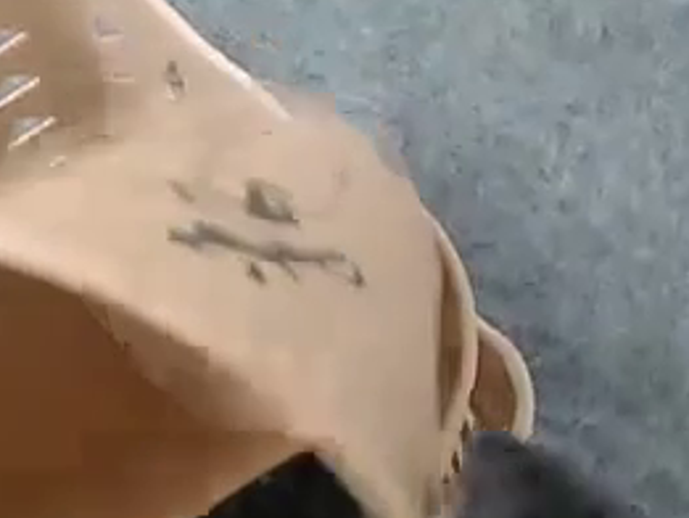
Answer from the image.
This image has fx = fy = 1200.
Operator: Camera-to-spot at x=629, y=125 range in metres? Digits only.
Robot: 0.427
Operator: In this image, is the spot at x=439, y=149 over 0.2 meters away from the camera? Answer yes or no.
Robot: yes
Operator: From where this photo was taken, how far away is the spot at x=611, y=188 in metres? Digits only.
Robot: 0.414
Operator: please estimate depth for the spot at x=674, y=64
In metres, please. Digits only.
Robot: 0.438
